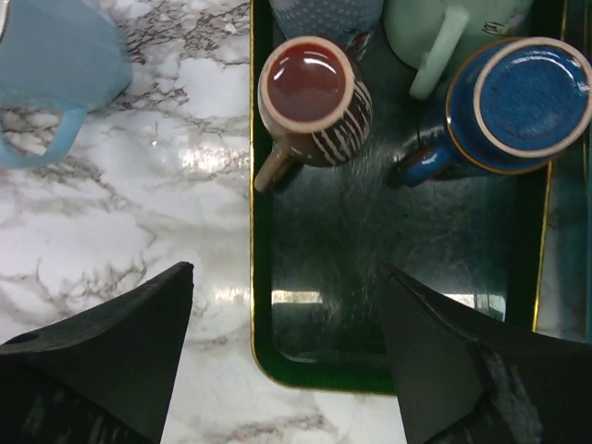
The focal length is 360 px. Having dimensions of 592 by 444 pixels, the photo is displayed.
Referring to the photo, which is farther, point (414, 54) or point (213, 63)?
point (213, 63)

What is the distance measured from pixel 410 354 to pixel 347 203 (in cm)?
15.5

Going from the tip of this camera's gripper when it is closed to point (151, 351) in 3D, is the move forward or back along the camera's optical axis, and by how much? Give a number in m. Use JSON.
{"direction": "back", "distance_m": 0.044}

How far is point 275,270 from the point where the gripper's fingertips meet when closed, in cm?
11.4

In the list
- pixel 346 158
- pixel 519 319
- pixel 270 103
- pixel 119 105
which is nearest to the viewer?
pixel 270 103

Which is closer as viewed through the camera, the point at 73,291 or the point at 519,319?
the point at 519,319

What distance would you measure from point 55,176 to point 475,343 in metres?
0.312

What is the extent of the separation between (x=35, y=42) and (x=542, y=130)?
0.234 m

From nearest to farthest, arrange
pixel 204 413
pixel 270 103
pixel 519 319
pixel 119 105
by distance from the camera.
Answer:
pixel 270 103 → pixel 519 319 → pixel 119 105 → pixel 204 413

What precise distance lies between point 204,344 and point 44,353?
23.0 cm

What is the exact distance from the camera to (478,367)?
6.4cm

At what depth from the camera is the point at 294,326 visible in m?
0.265

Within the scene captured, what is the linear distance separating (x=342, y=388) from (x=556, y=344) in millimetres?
201

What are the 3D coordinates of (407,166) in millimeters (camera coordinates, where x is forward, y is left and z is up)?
(209, -63, 33)

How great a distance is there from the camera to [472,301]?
24.6 centimetres

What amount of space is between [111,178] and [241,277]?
0.124m

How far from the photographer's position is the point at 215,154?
260mm

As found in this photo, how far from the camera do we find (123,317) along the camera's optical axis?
8.9cm

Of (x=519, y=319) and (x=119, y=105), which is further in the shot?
(x=119, y=105)

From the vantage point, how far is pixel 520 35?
0.220m

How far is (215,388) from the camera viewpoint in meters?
0.283

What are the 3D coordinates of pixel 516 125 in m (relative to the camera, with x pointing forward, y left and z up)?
(0.156, -0.095, 0.043)

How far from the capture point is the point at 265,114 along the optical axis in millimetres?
169

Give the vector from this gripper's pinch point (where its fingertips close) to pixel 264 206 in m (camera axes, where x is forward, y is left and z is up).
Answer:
(0.099, 0.017, 0.031)

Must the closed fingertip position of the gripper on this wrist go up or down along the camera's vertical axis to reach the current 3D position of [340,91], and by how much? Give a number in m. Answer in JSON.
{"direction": "up", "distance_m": 0.078}

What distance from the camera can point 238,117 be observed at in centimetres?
25.5

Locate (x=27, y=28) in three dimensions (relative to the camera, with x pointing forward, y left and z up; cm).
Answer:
(16.2, 12.2, 8.8)
